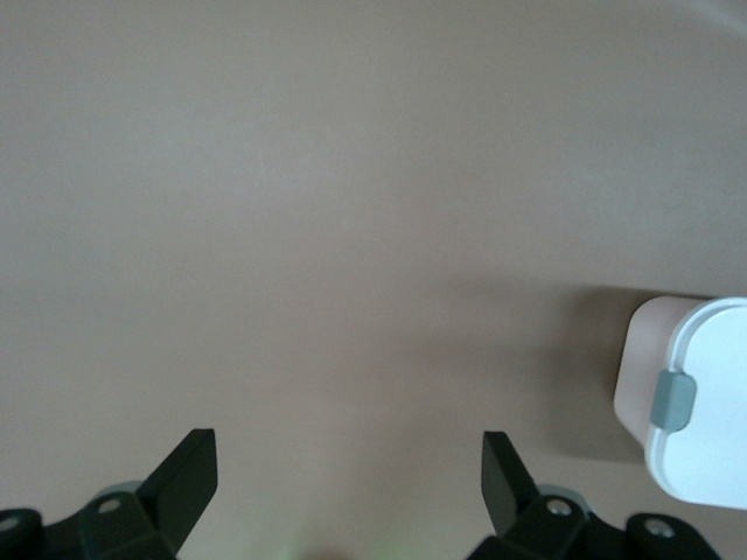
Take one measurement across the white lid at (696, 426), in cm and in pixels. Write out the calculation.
True size ≈ 22.2 cm
Opposite edges: (696, 308), (696, 502)
Size in the image = 502 − 308 = 194 px
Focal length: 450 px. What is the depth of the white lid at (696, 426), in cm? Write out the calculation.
Distance = focal length × true size ÷ size in the image = 450 × 22.2 ÷ 194 = 51.5 cm
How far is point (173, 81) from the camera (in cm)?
58.9
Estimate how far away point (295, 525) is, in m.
0.690
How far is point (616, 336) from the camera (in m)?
0.634
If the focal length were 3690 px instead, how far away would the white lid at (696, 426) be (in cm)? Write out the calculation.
Distance = focal length × true size ÷ size in the image = 3690 × 22.2 ÷ 194 = 422.3 cm
